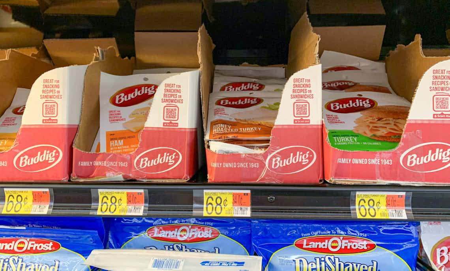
The yellow price tag near (381,205) has a depth from the camera of 480 millimeters.
The camera sees the turkey lunch meat package near (169,260) at a depth of 561 millimeters.
From the viewpoint of this photo, the cardboard display box near (285,127) is 482 millimeters away.
Checking the blue land o'frost package near (182,235) against point (368,155), the one with less depth is point (368,155).
The sliced deli meat package near (364,119) sits 531 millimeters from the camera.
Relative to the camera, point (144,18) is deeper than point (291,155) by 210 millimeters.
The distance between the lens and point (169,109) is 502 millimeters.
